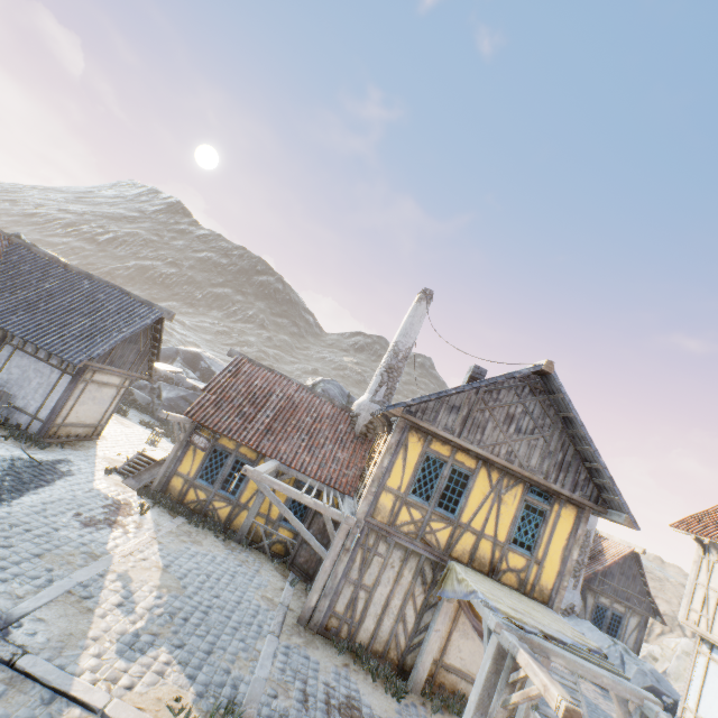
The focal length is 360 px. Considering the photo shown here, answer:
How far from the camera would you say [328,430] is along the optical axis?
14.3 metres

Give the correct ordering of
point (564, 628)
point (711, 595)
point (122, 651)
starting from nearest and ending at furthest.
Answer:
point (122, 651)
point (564, 628)
point (711, 595)

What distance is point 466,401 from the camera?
1013 centimetres

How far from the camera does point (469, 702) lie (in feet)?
21.1

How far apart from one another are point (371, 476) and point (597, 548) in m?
19.3

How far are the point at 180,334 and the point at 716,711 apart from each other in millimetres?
69408

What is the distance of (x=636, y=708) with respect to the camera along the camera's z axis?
6441mm

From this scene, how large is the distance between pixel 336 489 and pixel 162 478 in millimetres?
6053

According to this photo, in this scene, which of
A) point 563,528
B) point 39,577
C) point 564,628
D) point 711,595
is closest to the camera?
point 39,577

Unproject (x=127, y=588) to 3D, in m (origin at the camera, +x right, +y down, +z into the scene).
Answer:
(-4.88, 4.83, 7.55)

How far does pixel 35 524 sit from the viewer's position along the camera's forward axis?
8.14 m

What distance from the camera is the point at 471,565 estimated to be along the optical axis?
9.61 metres

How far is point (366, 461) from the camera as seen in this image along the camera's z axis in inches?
539

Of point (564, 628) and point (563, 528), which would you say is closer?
point (564, 628)

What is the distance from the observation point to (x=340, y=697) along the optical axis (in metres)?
7.41

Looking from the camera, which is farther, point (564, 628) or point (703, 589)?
point (703, 589)

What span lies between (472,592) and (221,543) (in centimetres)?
783

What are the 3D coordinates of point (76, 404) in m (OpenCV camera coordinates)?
(-10.36, 1.67, 13.19)

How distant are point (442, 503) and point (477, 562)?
5.75 ft

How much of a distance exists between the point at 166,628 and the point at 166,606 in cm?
67

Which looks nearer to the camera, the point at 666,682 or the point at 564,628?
the point at 564,628

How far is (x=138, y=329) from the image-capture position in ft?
45.4

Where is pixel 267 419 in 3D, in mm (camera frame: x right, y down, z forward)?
(-3440, 2258, 13508)
